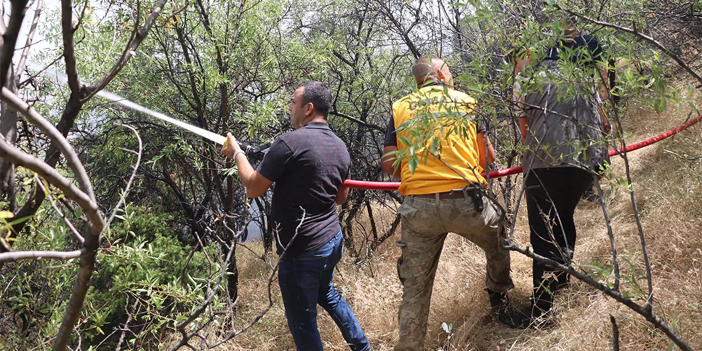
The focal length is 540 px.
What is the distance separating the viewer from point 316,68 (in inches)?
205

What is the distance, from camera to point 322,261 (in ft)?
10.8

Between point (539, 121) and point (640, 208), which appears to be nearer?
point (539, 121)

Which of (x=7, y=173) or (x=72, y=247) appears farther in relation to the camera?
(x=72, y=247)

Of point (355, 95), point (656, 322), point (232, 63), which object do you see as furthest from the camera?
point (355, 95)

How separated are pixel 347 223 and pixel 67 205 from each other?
5086 millimetres

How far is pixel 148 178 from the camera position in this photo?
5859 mm

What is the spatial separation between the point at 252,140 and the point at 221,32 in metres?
1.03

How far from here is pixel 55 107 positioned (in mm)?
5074

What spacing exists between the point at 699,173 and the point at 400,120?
277 centimetres

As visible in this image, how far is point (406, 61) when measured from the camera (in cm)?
639

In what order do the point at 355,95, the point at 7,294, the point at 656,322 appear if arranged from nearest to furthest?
1. the point at 656,322
2. the point at 7,294
3. the point at 355,95

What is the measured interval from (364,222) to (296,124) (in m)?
4.70

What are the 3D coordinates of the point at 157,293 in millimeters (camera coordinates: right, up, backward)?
(-1204, -735, -3391)

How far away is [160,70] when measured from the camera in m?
4.70

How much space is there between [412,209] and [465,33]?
3576 millimetres

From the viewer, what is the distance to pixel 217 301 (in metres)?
2.88

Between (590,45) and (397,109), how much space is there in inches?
44.2

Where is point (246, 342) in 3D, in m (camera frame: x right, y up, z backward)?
(-0.89, -1.43, -4.66)

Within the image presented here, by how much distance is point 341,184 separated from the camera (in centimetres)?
350

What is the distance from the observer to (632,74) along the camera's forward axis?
1813mm

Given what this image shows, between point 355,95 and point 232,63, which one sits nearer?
point 232,63

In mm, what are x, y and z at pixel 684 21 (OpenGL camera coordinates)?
(3215, 1487, -5242)
